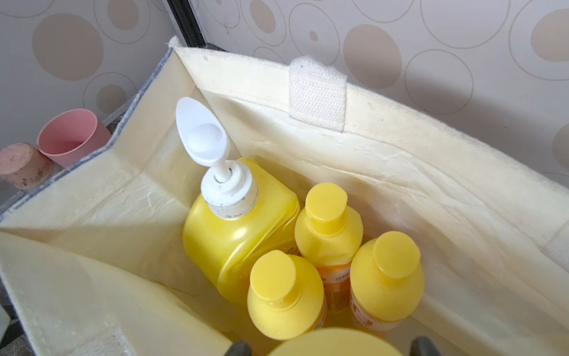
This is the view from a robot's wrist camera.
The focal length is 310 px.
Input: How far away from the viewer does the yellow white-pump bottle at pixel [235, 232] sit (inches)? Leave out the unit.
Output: 8.9
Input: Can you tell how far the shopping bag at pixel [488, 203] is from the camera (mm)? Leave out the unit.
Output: 156
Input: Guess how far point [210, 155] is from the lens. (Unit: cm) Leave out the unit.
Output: 17.7
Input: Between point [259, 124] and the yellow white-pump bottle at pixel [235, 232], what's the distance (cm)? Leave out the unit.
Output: 7.5
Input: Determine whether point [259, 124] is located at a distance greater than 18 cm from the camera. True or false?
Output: True.
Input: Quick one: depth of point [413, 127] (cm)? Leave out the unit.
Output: 16.7
